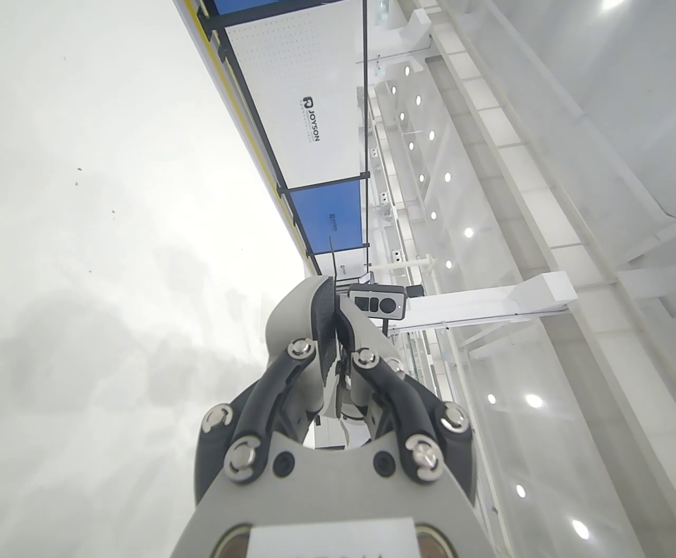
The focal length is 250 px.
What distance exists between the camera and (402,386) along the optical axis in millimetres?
79

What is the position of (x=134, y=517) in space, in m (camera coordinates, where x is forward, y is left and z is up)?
(0.153, 0.134, -0.148)

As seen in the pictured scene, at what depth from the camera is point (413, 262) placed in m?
4.586

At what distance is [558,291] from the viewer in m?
2.601

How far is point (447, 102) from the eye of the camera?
4.267m

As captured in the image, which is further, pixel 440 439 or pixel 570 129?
pixel 570 129

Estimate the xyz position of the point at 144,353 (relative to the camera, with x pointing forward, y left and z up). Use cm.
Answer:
(18.3, 14.7, -4.5)

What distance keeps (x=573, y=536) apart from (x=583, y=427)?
50.00 inches

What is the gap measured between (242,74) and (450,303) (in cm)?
331.6

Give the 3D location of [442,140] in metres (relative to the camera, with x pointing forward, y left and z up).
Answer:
(4.370, -1.999, 2.856)

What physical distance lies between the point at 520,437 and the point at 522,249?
2580 millimetres

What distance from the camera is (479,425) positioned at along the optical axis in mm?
3967

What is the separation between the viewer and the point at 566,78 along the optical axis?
2.505 meters

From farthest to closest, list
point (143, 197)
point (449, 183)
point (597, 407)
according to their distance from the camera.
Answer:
point (449, 183) → point (597, 407) → point (143, 197)

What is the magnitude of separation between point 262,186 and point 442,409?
540 mm

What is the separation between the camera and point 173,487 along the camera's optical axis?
0.619ft

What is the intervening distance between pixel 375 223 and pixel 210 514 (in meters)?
5.079

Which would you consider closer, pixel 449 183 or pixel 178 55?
pixel 178 55

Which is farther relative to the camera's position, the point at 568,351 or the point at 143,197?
the point at 568,351

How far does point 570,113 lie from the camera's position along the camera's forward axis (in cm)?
261.6

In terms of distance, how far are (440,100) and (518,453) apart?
5.961 meters

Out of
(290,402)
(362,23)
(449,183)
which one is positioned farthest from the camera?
(449,183)

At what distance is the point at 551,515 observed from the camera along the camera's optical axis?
8.950 ft
